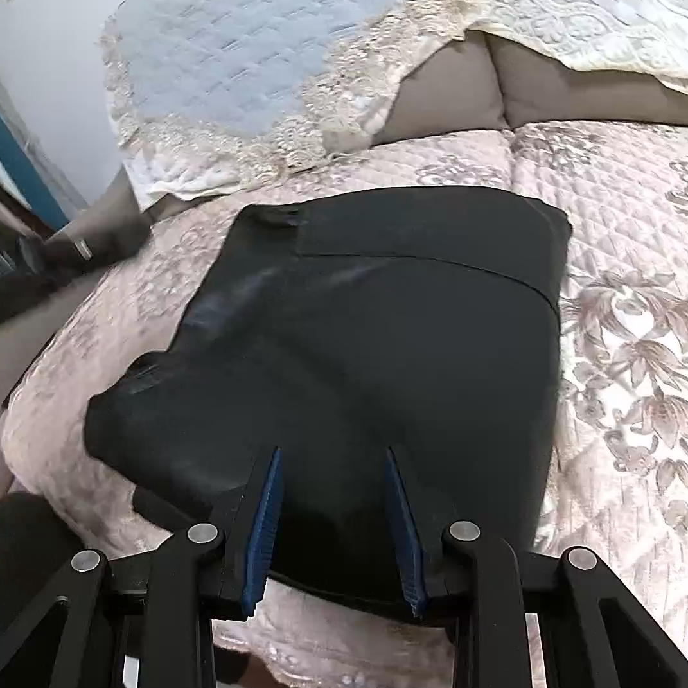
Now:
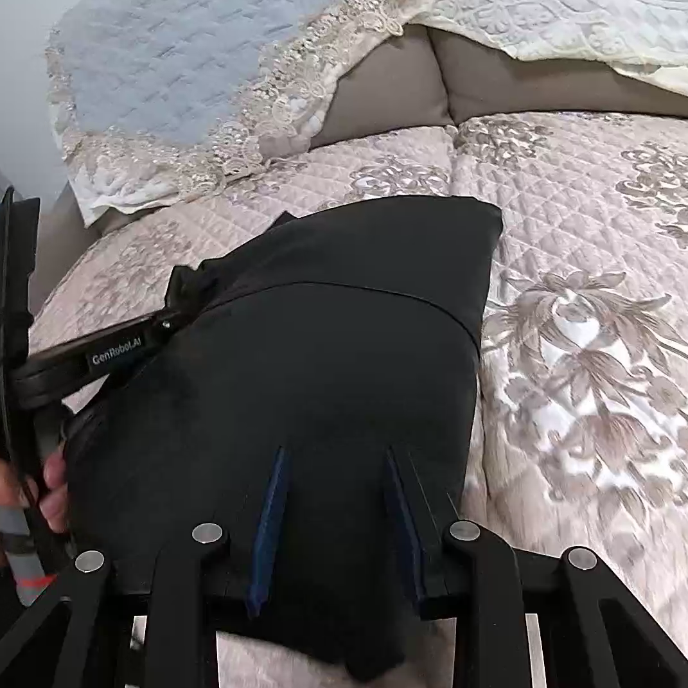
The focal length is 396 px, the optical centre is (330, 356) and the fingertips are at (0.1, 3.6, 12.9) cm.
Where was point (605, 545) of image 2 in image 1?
[662, 511]
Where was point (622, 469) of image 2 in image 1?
[675, 444]
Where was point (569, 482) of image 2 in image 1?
[631, 454]
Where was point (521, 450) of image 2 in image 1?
[588, 425]
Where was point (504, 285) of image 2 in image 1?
[567, 280]
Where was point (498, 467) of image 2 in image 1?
[567, 439]
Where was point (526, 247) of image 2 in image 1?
[585, 247]
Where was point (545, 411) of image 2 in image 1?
[608, 391]
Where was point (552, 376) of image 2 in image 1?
[613, 362]
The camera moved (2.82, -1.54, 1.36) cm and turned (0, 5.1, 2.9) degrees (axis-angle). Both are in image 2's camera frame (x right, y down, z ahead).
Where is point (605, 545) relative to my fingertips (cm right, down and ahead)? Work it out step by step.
In image 1: (662, 511)
Lens distortion: too large to triangulate
Estimated depth: about 11.8 cm
Right of the camera: about 11.2 cm
Down from the camera: about 7.7 cm
From the fingertips = (right, down, depth) - fingertips = (11.2, 7.7, 11.8) - (0.1, 3.6, 12.9) = (11.1, 4.1, -1.1) cm
Between the fingers? no
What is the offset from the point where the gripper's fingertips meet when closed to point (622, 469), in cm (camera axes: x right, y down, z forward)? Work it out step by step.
In image 1: (675, 444)
Lens distortion: too large to triangulate
Estimated depth: about 13.4 cm
Right of the camera: about 12.9 cm
Down from the camera: about 5.0 cm
From the fingertips = (right, down, depth) - fingertips = (12.9, 5.0, 13.4) - (0.1, 3.6, 12.9) = (12.8, 1.4, 0.5) cm
Between the fingers? no
